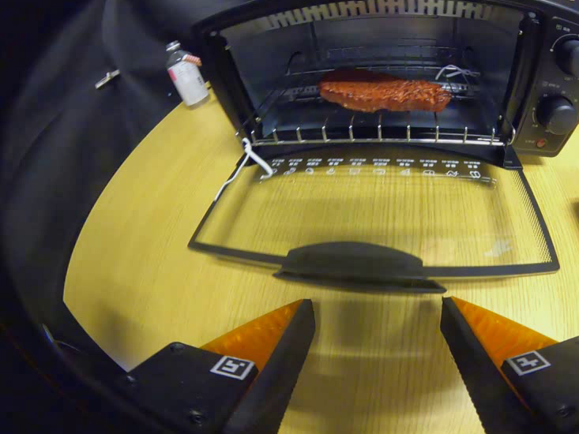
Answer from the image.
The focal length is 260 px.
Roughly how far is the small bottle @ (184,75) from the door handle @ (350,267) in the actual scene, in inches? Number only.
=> 20.5
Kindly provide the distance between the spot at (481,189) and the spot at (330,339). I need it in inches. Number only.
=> 7.4
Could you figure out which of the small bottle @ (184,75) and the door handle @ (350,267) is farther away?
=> small bottle
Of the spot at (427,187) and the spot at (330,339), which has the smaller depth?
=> spot at (330,339)
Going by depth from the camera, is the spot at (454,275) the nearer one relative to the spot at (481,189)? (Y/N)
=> Y
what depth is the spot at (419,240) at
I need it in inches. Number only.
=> 7.0
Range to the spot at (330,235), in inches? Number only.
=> 8.3
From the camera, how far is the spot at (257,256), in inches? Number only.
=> 8.5
